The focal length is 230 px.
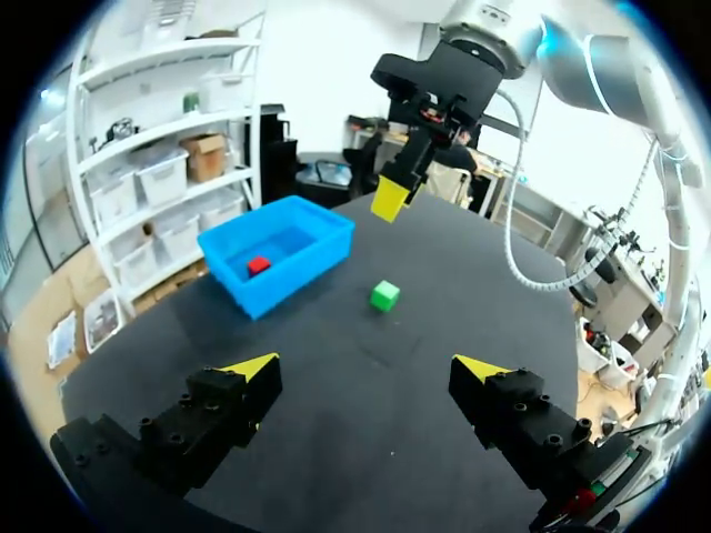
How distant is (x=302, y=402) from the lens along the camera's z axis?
0.743ft

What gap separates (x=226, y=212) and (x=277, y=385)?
151.1 cm

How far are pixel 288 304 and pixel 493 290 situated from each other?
396 millimetres

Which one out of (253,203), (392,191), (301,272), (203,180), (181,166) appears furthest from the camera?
(253,203)

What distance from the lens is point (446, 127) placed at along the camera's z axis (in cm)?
14.2

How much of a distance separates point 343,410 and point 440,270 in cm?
33.0

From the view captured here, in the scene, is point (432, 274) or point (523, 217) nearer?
point (432, 274)

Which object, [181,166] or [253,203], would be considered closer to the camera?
[181,166]

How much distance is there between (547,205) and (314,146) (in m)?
2.910

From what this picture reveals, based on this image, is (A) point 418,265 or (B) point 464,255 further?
(B) point 464,255

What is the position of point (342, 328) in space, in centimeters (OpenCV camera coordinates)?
(-3.2, 7.8, 31.9)

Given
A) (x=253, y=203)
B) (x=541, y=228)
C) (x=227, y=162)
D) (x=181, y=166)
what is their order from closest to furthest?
1. (x=181, y=166)
2. (x=227, y=162)
3. (x=253, y=203)
4. (x=541, y=228)

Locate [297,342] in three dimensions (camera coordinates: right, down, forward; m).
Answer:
(-0.089, 0.092, 0.288)

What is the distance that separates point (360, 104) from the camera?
223.9cm

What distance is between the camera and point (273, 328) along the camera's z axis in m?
0.298

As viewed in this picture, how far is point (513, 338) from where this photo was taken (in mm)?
342

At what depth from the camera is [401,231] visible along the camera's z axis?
0.559 metres

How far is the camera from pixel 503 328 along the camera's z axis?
359 millimetres

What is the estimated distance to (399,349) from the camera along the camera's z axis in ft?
0.999

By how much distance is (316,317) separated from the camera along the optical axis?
12.83 inches

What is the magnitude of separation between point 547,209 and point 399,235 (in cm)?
297.6

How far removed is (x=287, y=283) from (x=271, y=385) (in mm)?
246

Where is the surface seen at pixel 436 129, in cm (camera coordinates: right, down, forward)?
(5.0, -10.1, 13.9)
